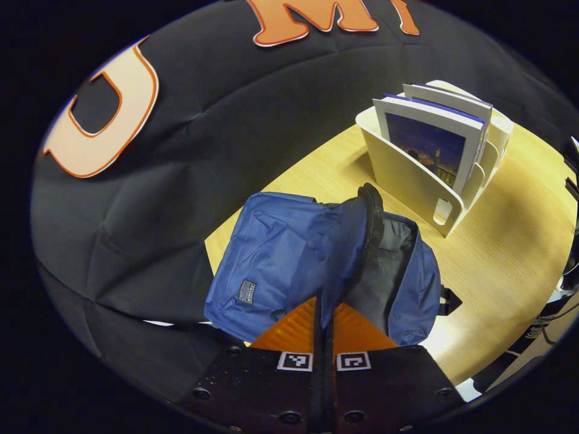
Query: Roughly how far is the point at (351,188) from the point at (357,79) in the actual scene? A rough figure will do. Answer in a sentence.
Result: The point at (351,188) and the point at (357,79) sit about 0.37 m from each other.
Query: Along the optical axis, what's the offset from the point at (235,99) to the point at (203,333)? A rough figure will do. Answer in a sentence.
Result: The point at (203,333) is farther from the camera than the point at (235,99) by 0.21 m.
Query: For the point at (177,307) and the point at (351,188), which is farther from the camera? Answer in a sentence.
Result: Between the point at (177,307) and the point at (351,188), the one lying at greater depth is the point at (177,307).
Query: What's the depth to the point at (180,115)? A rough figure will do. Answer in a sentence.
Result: The depth of the point at (180,115) is 0.26 m.
